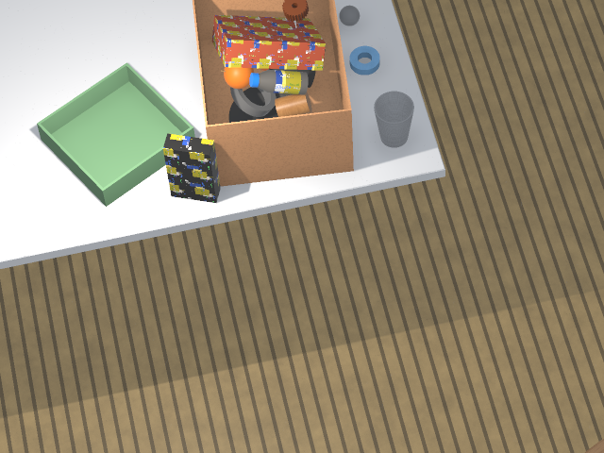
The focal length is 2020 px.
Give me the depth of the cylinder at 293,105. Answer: ~427 cm
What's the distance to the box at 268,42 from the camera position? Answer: ~424 cm
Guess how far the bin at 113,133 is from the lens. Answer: ~440 cm
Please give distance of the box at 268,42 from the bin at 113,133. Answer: ~42 cm
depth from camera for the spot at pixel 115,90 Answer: ~446 cm
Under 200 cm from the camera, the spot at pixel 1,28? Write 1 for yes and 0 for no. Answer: 0
